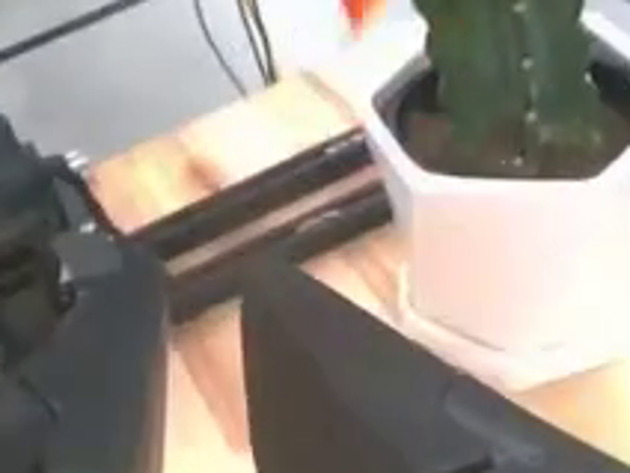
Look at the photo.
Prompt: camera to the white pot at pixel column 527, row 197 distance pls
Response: 42.4 centimeters.

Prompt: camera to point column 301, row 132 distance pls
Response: 69.7 centimeters.

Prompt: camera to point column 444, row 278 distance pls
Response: 48.7 centimeters.

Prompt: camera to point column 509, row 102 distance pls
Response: 43.8 centimeters.

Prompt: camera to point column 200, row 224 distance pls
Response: 61.9 centimeters.

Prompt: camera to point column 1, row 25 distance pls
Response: 281.4 centimeters.

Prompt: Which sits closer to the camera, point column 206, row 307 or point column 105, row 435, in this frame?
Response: Point column 105, row 435.

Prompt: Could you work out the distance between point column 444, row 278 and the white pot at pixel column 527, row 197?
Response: 7.7 centimeters.

